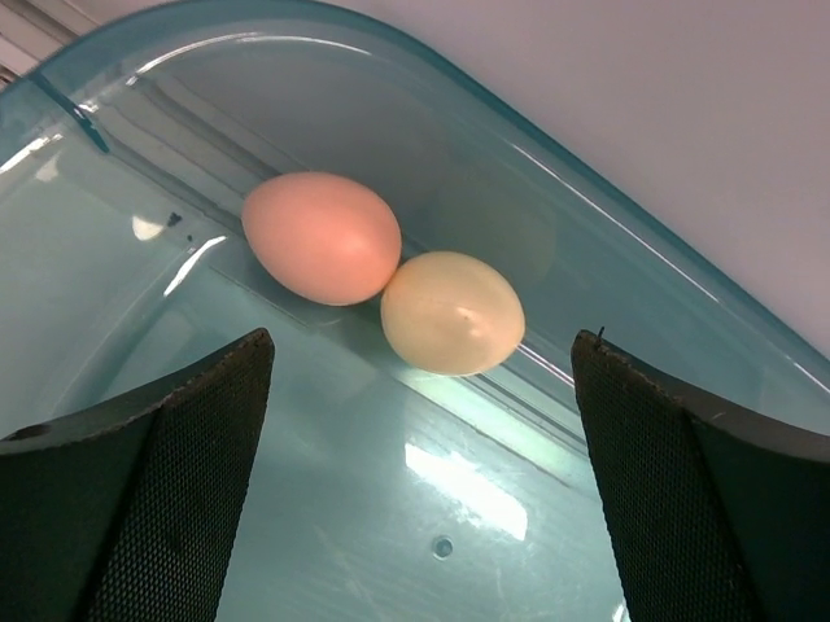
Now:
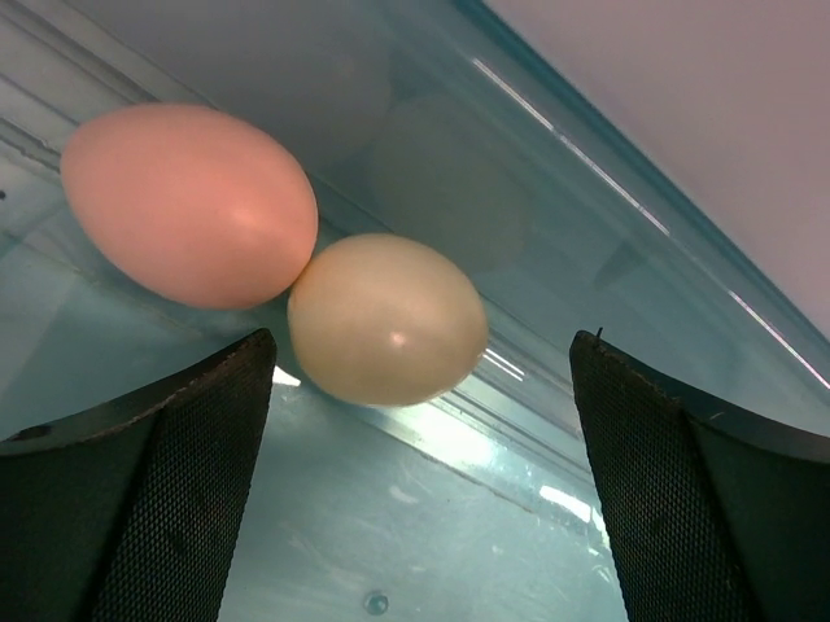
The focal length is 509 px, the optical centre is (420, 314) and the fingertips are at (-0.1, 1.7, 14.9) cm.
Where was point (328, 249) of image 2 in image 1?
[410, 260]
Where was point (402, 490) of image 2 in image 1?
[462, 457]
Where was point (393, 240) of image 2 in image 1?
[454, 255]
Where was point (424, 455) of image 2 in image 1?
[479, 431]
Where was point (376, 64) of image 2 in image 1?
[438, 141]
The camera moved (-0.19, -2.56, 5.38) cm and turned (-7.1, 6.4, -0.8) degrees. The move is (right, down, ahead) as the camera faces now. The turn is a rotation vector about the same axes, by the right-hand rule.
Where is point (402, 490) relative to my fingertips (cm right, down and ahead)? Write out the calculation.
In image 1: (462, 457)
Lens distortion: small
With the camera's turn undone = (462, 457) rotated by (7.1, -6.4, 0.8) degrees = (403, 391)
Shift in y = 391 - 490 = -99 px
Pixels from centre = 391 - 314 = 77 px
Depth = (focal length × move down - pixels from centre × move ahead) / shift = (509 × (-2.56) - 77 × 5.38) / (-99) = (-1303.04 - 414.26) / (-99) = -1717.3 / (-99) = 17.3 cm
Right of the camera = (x - centre x) × depth / focal length = (402 - 420) × 17.3 / 509 = -0.6 cm
Down from the camera = (y - centre y) × depth / focal length = (490 - 314) × 17.3 / 509 = 6.0 cm
Offset = (right, down, depth) - fingertips = (-0.6, 6.0, 17.3) - (-0.1, 1.7, 14.9) = (-0.5, 4.3, 2.4) cm
Between the fingers? no
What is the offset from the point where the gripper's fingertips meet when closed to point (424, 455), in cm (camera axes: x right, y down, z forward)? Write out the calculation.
In image 1: (479, 431)
Lens distortion: small
With the camera's turn undone = (479, 431) rotated by (7.1, -6.4, 0.8) degrees = (420, 366)
Shift in y = 366 - 455 = -89 px
Pixels from centre = 366 - 314 = 52 px
Depth = (focal length × move down - pixels from centre × move ahead) / shift = (509 × (-2.56) - 52 × 5.38) / (-89) = (-1303.04 - 279.76) / (-89) = -1582.8 / (-89) = 17.8 cm
Right of the camera = (x - centre x) × depth / focal length = (424 - 420) × 17.8 / 509 = 0.1 cm
Down from the camera = (y - centre y) × depth / focal length = (455 - 314) × 17.8 / 509 = 4.9 cm
Offset = (right, down, depth) - fingertips = (0.1, 4.9, 17.8) - (-0.1, 1.7, 14.9) = (0.2, 3.2, 2.9) cm
Between the fingers? no
